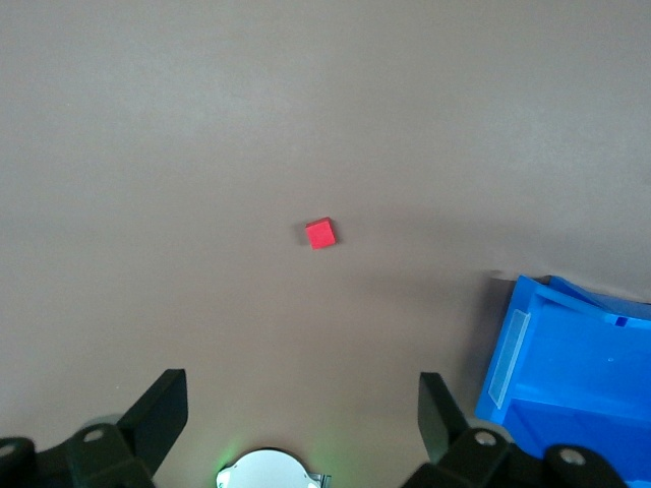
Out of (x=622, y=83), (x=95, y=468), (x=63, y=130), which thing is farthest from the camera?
(x=63, y=130)

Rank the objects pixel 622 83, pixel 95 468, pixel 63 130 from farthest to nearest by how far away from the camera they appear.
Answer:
1. pixel 63 130
2. pixel 622 83
3. pixel 95 468

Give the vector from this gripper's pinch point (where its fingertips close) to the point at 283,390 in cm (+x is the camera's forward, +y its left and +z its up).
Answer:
(49.9, 6.6, -17.8)

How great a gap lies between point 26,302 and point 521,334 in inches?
30.49

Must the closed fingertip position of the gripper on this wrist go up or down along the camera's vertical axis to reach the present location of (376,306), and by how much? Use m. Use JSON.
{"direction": "down", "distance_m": 0.029}

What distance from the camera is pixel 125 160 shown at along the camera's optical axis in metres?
0.581

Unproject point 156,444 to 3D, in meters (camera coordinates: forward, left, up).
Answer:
(0.125, 0.055, -0.063)

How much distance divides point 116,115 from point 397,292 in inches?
19.38

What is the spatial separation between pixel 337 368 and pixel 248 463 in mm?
238

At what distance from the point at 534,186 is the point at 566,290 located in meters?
0.154

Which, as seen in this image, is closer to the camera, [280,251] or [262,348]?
[280,251]

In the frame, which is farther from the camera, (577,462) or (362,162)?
(362,162)

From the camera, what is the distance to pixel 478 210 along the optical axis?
58.1 cm

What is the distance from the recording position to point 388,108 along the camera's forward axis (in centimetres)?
55.1

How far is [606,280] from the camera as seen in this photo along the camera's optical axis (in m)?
0.594

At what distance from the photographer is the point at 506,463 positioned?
0.321ft

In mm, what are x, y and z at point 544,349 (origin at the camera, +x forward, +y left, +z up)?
(624, -345, -161)

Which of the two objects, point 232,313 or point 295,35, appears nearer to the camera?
point 295,35

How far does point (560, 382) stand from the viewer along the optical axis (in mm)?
637

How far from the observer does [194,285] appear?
62.5 cm

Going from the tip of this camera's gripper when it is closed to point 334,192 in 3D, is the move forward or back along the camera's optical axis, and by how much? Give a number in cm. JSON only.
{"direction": "forward", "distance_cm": 41.9}

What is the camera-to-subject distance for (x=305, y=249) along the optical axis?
1.986ft

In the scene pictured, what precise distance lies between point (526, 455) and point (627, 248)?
2.025 feet

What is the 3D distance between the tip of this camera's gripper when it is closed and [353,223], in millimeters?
443

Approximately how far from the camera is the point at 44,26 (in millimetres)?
541

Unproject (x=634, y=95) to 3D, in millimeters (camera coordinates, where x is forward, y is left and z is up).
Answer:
(532, -415, 209)

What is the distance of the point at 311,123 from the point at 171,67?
0.210m
